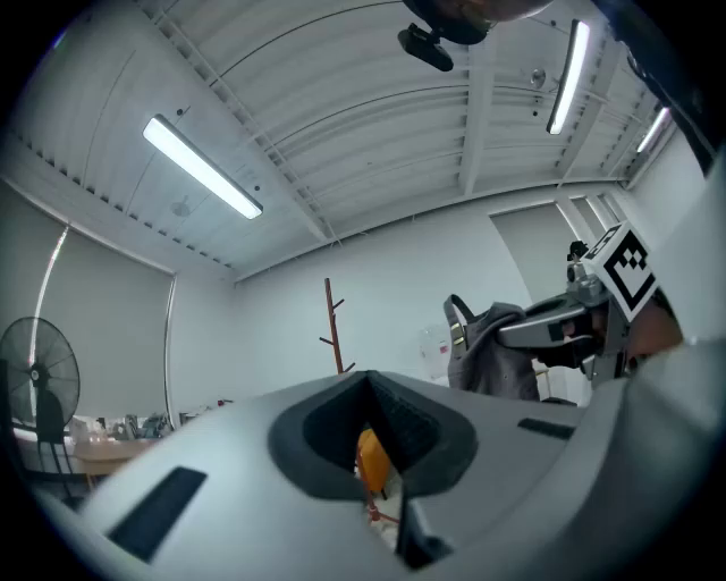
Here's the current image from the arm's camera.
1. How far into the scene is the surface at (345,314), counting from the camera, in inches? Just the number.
78.0
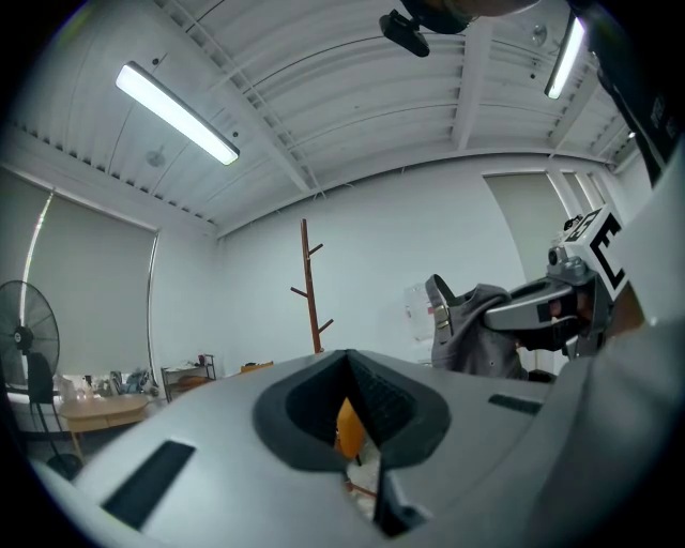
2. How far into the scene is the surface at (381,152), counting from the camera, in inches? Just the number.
63.9
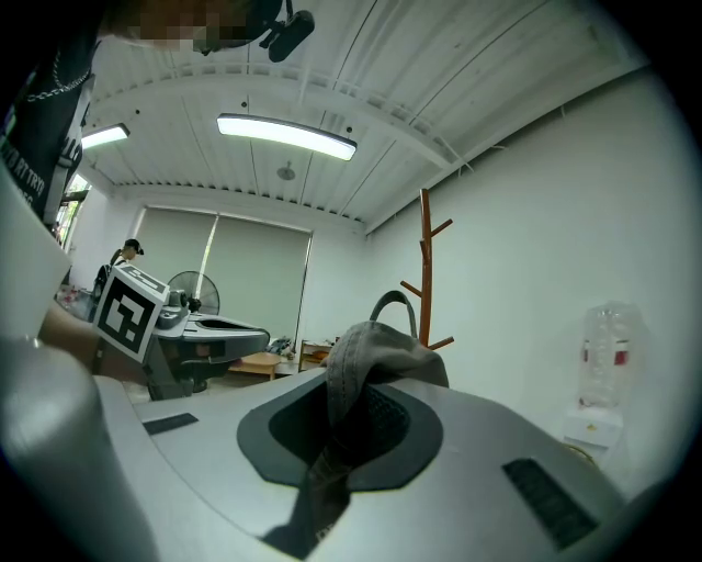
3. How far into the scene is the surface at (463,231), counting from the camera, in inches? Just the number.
52.1
